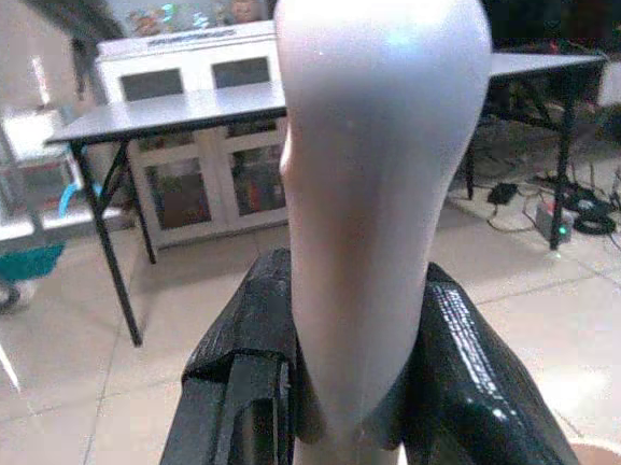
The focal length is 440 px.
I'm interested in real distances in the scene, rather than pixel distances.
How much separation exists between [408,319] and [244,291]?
28mm

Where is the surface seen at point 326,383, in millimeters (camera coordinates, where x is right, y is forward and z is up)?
(2, 64, -22)

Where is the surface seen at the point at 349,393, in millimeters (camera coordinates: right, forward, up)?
(6, 64, -24)

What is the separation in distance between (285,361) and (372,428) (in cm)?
2.1

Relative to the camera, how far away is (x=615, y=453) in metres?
0.839

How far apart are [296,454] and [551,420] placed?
0.142ft

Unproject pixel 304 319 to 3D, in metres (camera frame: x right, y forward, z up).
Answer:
(-0.001, 0.062, -0.012)

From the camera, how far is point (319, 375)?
64 mm

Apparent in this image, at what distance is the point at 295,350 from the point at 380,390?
0.046 ft

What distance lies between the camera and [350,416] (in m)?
0.067

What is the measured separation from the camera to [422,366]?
0.063m

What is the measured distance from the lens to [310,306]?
0.198 feet

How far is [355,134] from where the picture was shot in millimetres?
61

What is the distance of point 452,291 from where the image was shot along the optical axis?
0.235 feet

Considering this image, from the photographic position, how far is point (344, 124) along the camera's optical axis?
0.061 meters

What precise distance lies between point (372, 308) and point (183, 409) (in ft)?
0.096

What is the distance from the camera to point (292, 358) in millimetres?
61
